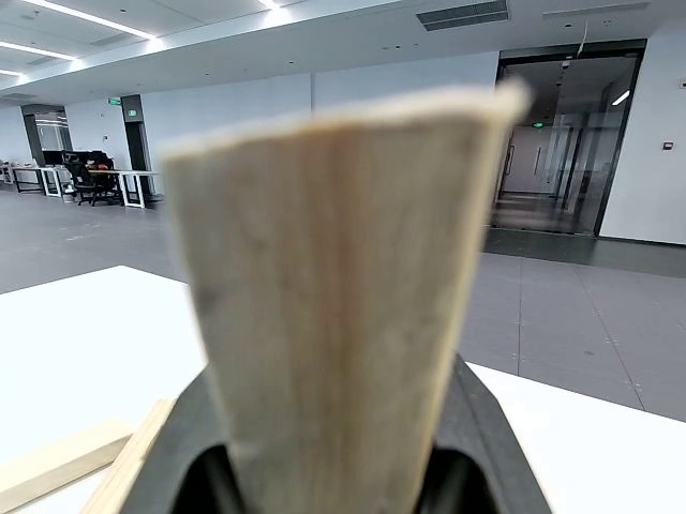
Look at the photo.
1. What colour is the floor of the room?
Grey
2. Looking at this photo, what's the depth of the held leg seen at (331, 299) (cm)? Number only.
5.3
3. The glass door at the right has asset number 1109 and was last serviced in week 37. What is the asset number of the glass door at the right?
The glass door's asset number is 1109.
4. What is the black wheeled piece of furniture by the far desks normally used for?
Sitting at a desk
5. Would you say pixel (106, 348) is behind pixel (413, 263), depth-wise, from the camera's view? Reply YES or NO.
YES
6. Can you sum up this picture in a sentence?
A blurry piece of wood stands upright close to the camera above a white surface, with a large, mostly empty office behind it.
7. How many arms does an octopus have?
An octopus has eight arms.
